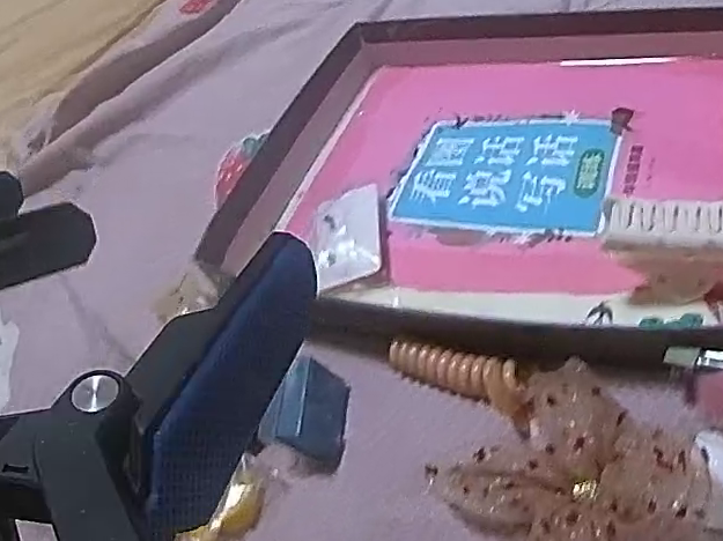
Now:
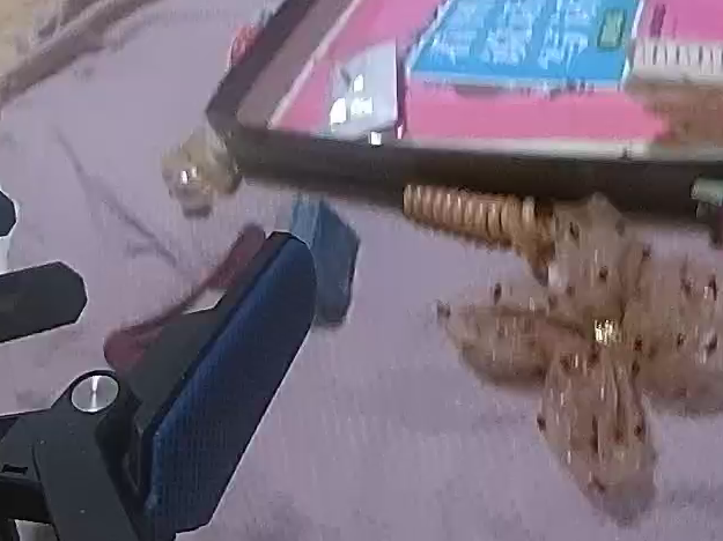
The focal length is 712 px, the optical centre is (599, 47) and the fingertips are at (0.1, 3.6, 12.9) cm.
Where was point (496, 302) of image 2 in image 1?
[481, 463]
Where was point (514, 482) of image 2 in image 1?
out of view
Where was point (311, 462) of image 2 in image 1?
out of view
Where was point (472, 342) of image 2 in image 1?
[459, 500]
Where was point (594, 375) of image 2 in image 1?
[573, 534]
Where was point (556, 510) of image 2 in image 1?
out of view
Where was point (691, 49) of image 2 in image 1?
[666, 208]
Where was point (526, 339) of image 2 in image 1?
[510, 497]
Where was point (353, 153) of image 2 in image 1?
[338, 307]
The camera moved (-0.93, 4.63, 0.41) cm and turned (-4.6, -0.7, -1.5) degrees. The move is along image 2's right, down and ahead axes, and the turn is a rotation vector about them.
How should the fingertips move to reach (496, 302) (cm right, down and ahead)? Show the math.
Same point in image 1: (481, 463)
Lens distortion: too large to triangulate
Estimated depth ≈ 24.8 cm
Right of the camera ≈ -3.8 cm
Down from the camera ≈ 9.4 cm
From the fingertips = (right, down, depth) − fingertips = (-3.8, 9.4, 24.8) − (0.1, 3.6, 12.9) = (-3.9, 5.8, 11.9) cm
Between the fingers? no
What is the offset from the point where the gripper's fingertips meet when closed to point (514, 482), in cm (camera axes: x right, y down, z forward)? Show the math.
Same point in image 1: out of view, so can't triangulate
Estimated depth ≈ 20.7 cm
Right of the camera ≈ -2.9 cm
Down from the camera ≈ 14.7 cm
From the fingertips = (right, down, depth) − fingertips = (-2.9, 14.7, 20.7) − (0.1, 3.6, 12.9) = (-3.0, 11.1, 7.8) cm
Between the fingers? no
